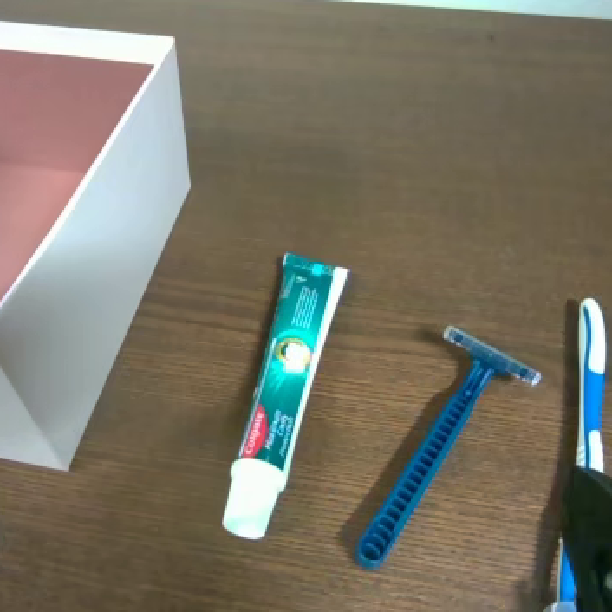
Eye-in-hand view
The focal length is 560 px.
Taken left-right from the claw, the blue toothbrush at x=590, y=385 is located 142 millimeters to the right.
From the viewpoint of this photo, the toothpaste tube at x=286, y=387 is 233 millimeters away.
Ignoring sideways offset, the blue toothbrush at x=590, y=385 is ahead of the fingertips along the gripper's axis by 136 millimeters.
To line up with the blue razor at x=442, y=442, the gripper must shift right.
The distance from the camera to the blue razor at x=442, y=442 is 231 millimeters.
